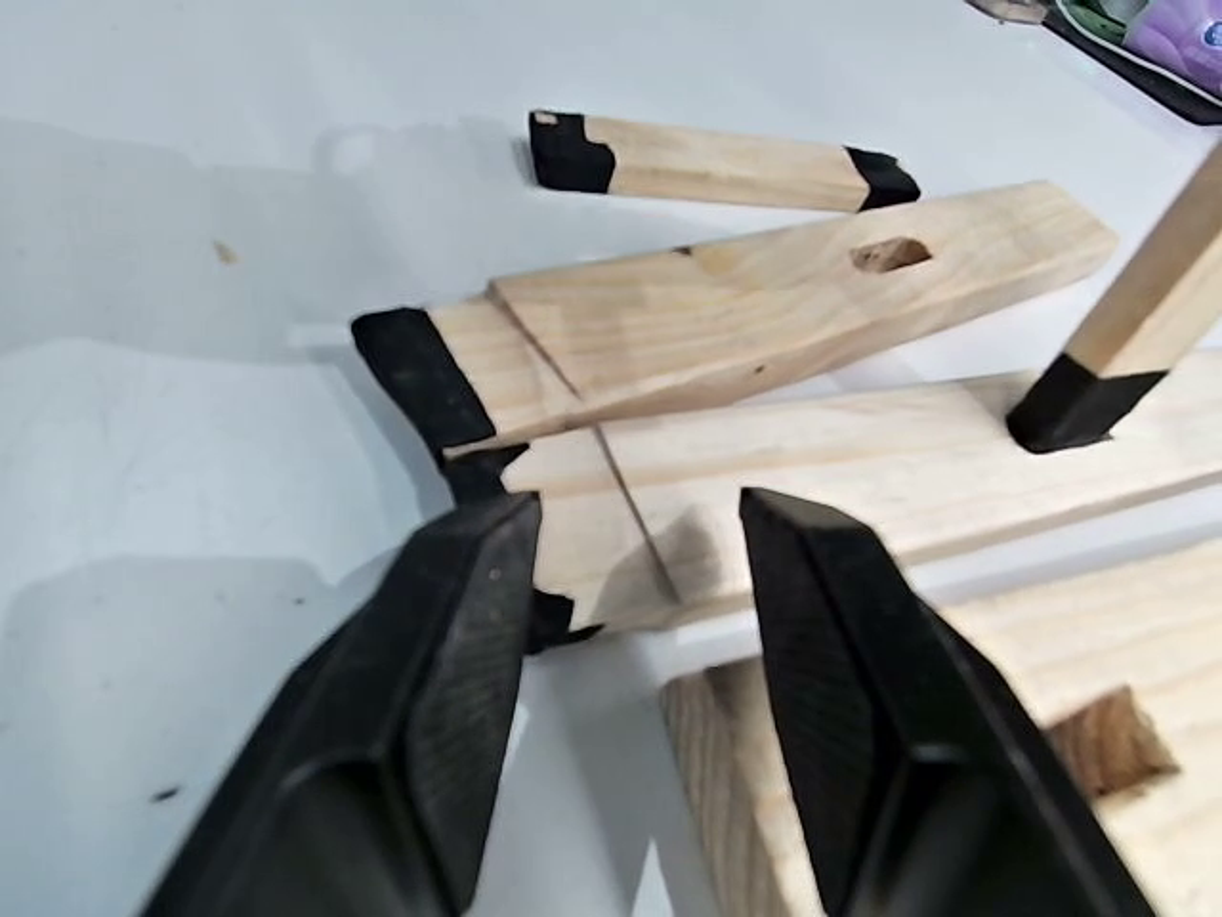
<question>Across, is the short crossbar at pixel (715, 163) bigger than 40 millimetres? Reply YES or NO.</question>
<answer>NO</answer>
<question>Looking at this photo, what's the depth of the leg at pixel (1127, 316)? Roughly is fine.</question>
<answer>12 centimetres</answer>
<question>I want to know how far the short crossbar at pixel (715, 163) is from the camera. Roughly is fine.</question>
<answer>21 centimetres</answer>
